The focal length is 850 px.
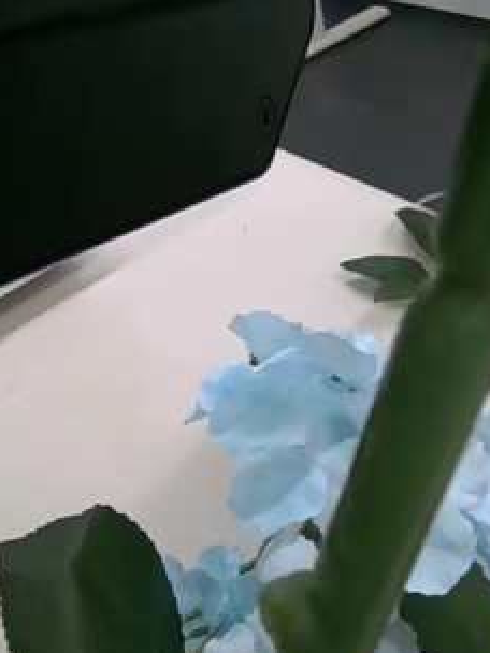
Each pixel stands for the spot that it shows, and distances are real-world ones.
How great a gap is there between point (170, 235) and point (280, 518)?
395 millimetres

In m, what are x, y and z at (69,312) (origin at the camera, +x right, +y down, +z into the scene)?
(-0.128, -0.010, 0.611)

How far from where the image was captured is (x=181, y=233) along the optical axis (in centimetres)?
66.1

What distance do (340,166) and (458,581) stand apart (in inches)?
75.70

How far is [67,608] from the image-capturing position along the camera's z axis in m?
0.282

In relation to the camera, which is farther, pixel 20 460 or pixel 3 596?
pixel 20 460

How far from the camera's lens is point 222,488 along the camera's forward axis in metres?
0.447

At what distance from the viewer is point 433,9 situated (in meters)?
2.713

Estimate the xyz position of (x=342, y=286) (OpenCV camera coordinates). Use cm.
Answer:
(6.3, -2.5, 56.1)

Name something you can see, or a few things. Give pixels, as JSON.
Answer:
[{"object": "green stem", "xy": [420, 396]}]

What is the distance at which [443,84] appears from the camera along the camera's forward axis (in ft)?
7.690

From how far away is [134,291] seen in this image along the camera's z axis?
61.4 cm

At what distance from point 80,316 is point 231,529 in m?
0.238

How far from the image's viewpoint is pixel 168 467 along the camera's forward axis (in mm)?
467

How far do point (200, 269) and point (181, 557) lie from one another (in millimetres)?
253

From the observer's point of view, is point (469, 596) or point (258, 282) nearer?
point (469, 596)

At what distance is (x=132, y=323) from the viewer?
0.583m

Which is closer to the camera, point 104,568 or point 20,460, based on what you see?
point 104,568
